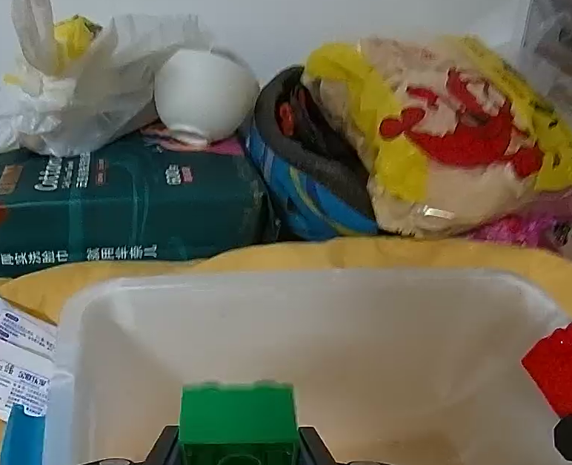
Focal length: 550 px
In the depth comparison of the spot at pixel (203, 136) and the spot at pixel (441, 208), the closer one is the spot at pixel (441, 208).
A straight line from the spot at pixel (203, 136) to the spot at pixel (425, 75) would be 206 millimetres long.
The distance from the camera to the spot at pixel (425, 75) is 437 millimetres.
The camera is separated from the spot at pixel (49, 454) by 173 millimetres.
In this image, the spot at pixel (493, 104) is behind the spot at pixel (494, 332) by roughly 102 millimetres.
The depth of the spot at pixel (332, 72) is 511 millimetres.
